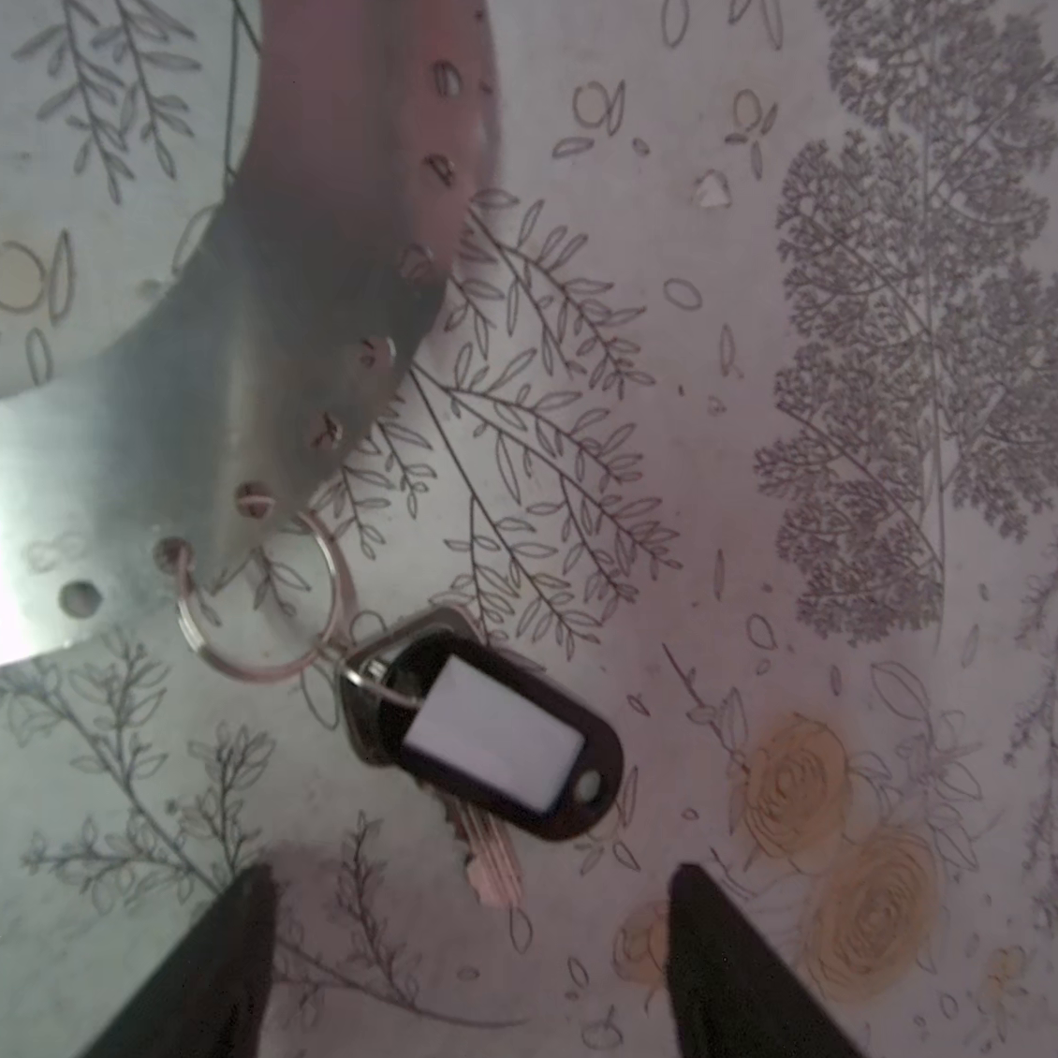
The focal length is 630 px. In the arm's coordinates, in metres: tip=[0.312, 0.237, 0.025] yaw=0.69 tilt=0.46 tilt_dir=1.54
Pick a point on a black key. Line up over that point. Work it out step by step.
Black key: at (493, 745)
Going straight down, the gripper lands at: (441, 857)
Offset right in the picture: about 0.008 m
Offset up in the picture: about 0.019 m
Picture right, in the arm's axes = (cos(yaw), sin(yaw)) = (cos(0.69), sin(0.69)) = (0.771, 0.637)
Picture up, in the arm's axes = (-sin(yaw), cos(yaw)) = (-0.637, 0.771)
Move = offset right * picture right + offset up * picture up = 0.008 * (0.771, 0.637) + 0.019 * (-0.637, 0.771) = (-0.006, 0.020) m
New position = tip + move = (0.312, 0.237) + (-0.006, 0.020) = (0.306, 0.257) m
Distance to move = sqrt((-0.006)^2 + 0.020^2) = 0.021 m
Already lined up (within 0.02 m)? 0.021 >= 0.02, so no
